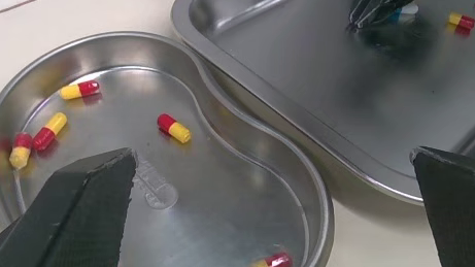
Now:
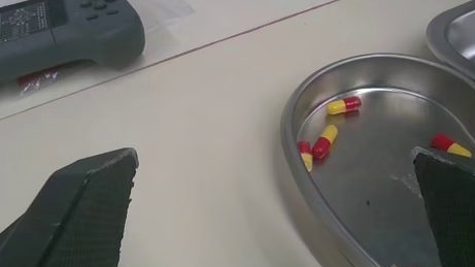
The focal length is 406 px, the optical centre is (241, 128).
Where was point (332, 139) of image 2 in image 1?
[58, 128]
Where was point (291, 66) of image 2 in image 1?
[38, 49]
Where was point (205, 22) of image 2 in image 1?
out of view
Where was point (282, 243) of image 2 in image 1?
out of view
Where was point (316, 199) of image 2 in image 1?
out of view
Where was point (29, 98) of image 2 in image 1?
out of view
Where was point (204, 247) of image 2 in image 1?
out of view
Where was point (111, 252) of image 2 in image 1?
on the gripper
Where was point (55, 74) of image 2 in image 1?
out of view
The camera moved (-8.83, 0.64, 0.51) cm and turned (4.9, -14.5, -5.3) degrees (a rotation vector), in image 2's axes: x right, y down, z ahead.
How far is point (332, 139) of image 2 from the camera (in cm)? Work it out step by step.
Same point in image 1: (58, 128)
Lens distortion: small
With the camera's turn undone = (58, 128) rotated by (-4.9, 14.5, 5.3) degrees = (170, 150)
Disparity in x = 170 − 332 = -162 px
Pixels from centre = 170 − 241 = -71 px
Depth = (focal length × move right − pixels from centre × move ahead) ÷ disparity = (406 × (-8.83) − (-71) × 0.51) ÷ (-162) = (-3584.98 − (-36.21)) ÷ (-162) = -3548.77 ÷ (-162) = 21.9 cm
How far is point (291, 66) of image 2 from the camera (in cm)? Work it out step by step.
Same point in image 1: (38, 49)
Lens distortion: small
With the camera's turn undone = (38, 49) rotated by (-4.9, 14.5, 5.3) degrees = (162, 78)
Disparity in x = 162 − 291 = -129 px
Pixels from centre = 162 − 241 = -79 px
Depth = (focal length × move right − pixels from centre × move ahead) ÷ disparity = (406 × (-8.83) − (-79) × 0.51) ÷ (-129) = (-3584.98 − (-40.29)) ÷ (-129) = -3544.69 ÷ (-129) = 27.5 cm
